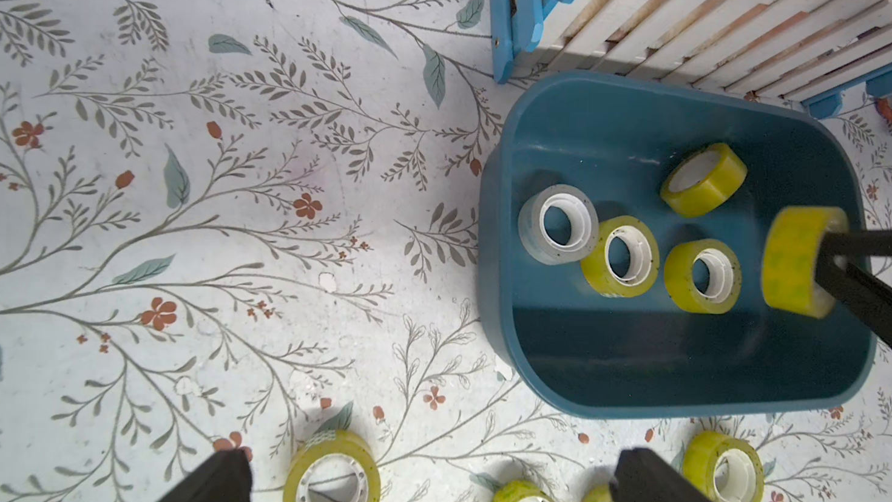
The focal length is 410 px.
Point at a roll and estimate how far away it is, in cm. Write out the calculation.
Pixel: (716, 297)
Edges: (664, 281), (740, 273)
Size in pixels = √((740 − 664)² + (281 − 273)²) = 76 px
True size ≈ 5.2 cm
Depth = focal length × true size / size in pixels = 410 × 5.2 / 76 = 28.1 cm
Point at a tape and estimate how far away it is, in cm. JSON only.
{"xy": [332, 482], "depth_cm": 22.2}
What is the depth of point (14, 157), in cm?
20.2
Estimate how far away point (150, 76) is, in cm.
22.2
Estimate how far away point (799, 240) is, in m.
0.223
